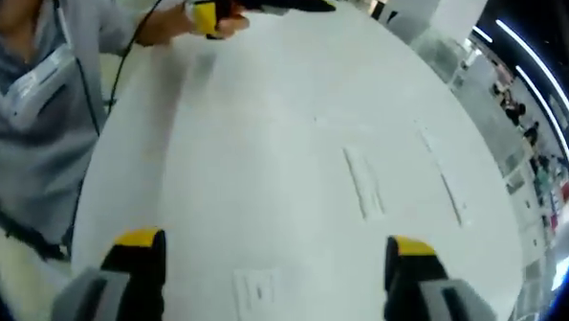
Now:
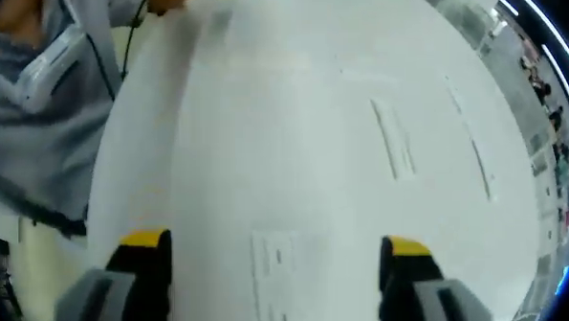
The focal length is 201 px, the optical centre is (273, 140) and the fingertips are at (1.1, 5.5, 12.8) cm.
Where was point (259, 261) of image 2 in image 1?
[242, 297]
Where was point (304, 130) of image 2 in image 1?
[281, 178]
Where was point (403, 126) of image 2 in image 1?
[373, 172]
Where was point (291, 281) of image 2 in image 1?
[272, 315]
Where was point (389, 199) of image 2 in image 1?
[360, 239]
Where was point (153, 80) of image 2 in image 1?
[139, 114]
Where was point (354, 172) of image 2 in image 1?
[326, 217]
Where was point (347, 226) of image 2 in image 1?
[322, 265]
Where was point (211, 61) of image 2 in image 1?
[197, 104]
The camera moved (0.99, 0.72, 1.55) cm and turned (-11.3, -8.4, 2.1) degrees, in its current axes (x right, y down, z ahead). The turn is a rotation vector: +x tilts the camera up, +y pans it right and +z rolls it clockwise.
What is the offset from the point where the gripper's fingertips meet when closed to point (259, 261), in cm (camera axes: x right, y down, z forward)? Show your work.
Same point in image 1: (242, 297)
Lens distortion: too large to triangulate
Estimated depth ≈ 14.1 cm
Right of the camera ≈ -1.1 cm
Down from the camera ≈ 9.7 cm
From the fingertips = (right, down, depth) − fingertips = (-1.1, 9.7, 14.1) − (1.1, 5.5, 12.8) = (-2.2, 4.2, 1.3) cm
Is that point where the fingertips would close? no
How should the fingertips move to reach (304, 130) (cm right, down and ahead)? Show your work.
Same point in image 1: (281, 178)
Lens distortion: small
With the camera's turn undone = (281, 178) rotated by (11.3, 8.4, -2.1) degrees = (311, 137)
Disparity in x = 311 − 304 = 7 px, too small to triangulate
Estimated depth ≈ 19.7 cm
Right of the camera = (x − centre x) × depth / focal length = (304 − 273) × 19.7 / 201 = 3.0 cm
Down from the camera = (y − centre y) × depth / focal length = (130 − 140) × 19.7 / 201 = -1.0 cm
From the fingertips = (right, down, depth) − fingertips = (3.0, -1.0, 19.7) − (1.1, 5.5, 12.8) = (1.9, -6.5, 6.9) cm
Is that point where the fingertips would close? no
